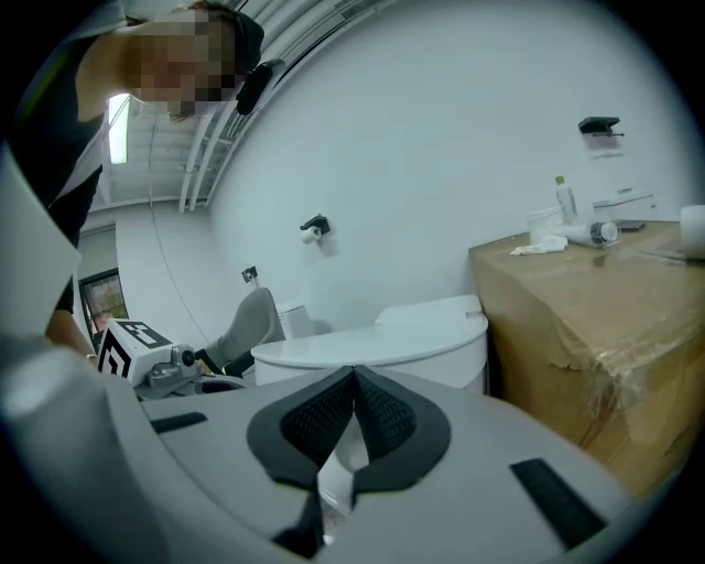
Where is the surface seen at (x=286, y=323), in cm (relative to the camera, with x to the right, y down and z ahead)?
(-44.5, 26.7, 103.9)

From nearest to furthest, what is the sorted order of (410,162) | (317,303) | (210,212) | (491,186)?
(491,186) → (410,162) → (317,303) → (210,212)

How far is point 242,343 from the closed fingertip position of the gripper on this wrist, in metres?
0.753

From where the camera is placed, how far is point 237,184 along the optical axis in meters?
1.490

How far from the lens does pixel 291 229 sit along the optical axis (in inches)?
47.70

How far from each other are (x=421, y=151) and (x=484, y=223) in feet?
1.489

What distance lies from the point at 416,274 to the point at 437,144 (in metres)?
0.661

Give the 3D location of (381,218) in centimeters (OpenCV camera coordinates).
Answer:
(14.8, -34.6, 85.3)

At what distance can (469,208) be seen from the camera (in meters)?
0.626

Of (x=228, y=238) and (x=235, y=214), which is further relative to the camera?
(x=228, y=238)

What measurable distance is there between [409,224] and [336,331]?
2.976 feet

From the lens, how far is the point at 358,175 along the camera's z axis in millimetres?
846

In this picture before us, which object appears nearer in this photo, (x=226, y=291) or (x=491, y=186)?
(x=491, y=186)

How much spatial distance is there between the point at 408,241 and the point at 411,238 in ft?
0.079

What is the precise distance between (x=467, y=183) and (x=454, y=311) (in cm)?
58.1

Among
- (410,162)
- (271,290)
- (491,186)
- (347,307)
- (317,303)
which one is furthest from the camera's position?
(271,290)

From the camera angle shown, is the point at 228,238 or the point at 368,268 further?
the point at 228,238

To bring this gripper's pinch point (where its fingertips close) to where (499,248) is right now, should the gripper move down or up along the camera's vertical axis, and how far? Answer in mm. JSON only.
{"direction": "up", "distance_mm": 170}

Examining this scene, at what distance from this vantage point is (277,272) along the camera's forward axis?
1443mm

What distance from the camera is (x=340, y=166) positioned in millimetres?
880

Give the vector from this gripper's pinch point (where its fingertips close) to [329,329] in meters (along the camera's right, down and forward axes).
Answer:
(-0.186, 0.320, 1.178)

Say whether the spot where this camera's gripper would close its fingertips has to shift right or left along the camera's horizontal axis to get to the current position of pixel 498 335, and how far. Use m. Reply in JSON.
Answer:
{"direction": "right", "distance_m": 0.318}

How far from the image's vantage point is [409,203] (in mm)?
761

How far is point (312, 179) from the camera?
39.32 inches

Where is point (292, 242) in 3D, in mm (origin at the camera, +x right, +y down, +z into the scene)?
(-484, -315, 1241)

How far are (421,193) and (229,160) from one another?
2300mm

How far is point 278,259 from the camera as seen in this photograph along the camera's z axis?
1.383m
